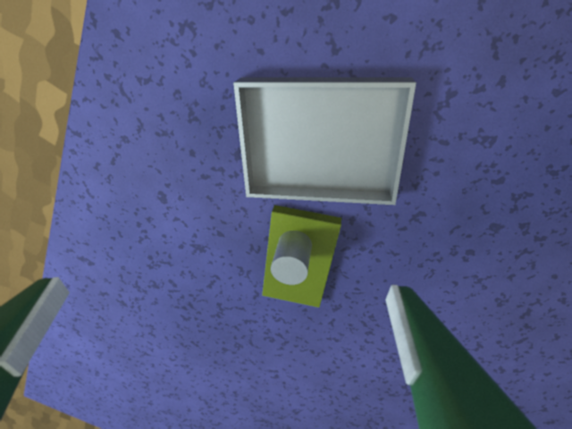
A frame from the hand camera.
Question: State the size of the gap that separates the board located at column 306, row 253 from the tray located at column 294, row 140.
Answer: 1.3 centimeters

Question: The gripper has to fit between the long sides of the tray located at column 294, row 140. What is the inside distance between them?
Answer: 6.4 centimeters

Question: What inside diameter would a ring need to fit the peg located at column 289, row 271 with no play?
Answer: 2.3 centimeters

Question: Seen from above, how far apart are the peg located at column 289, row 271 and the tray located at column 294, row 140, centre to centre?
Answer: 7.4 centimeters

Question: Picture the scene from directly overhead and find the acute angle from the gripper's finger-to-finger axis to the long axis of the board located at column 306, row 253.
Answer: 84 degrees

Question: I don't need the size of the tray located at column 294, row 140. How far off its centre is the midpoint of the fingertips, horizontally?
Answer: 1.8 centimeters

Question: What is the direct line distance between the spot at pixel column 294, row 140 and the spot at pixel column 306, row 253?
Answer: 7.0 centimeters

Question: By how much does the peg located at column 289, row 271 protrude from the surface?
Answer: 2.7 centimeters

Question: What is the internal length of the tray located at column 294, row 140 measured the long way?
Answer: 8.6 centimeters

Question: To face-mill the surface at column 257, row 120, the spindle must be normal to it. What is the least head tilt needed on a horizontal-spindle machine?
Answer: 90 degrees

